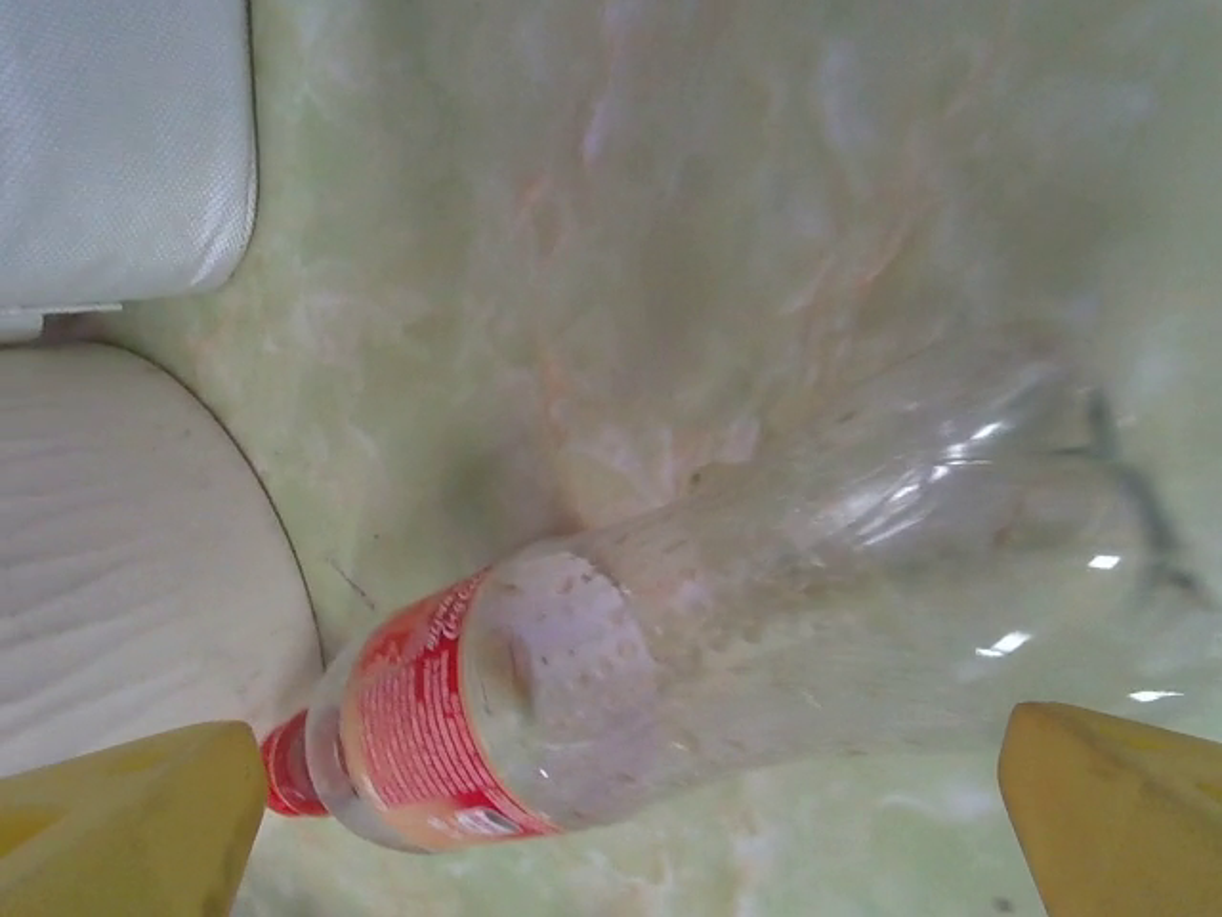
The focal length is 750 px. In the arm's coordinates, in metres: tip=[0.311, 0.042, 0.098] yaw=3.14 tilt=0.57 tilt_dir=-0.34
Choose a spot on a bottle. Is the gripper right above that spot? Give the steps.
Bottle: pixel (936, 562)
Where the gripper would land: (827, 535)
Offset right in the picture ≈ 0.023 m
Offset up in the picture ≈ -0.002 m
Picture right, in the arm's axes = (cos(yaw), sin(yaw)) = (cos(3.14), sin(3.14)) = (-1.000, 0.002)
Picture up, in the arm's axes = (-sin(yaw), cos(yaw)) = (-0.002, -1.000)
Move = offset right · picture right + offset up · picture up = 0.023 · (-1.000, 0.002) + (-0.002) · (-0.002, -1.000) = (-0.023, 0.002) m
New position = tip + move = (0.311, 0.042) + (-0.023, 0.002) = (0.288, 0.044) m
Length of the move = √((-0.023)² + 0.002²) = 0.023 m
Lined up (within 0.02 m)? 0.023 ≥ 0.02, so no
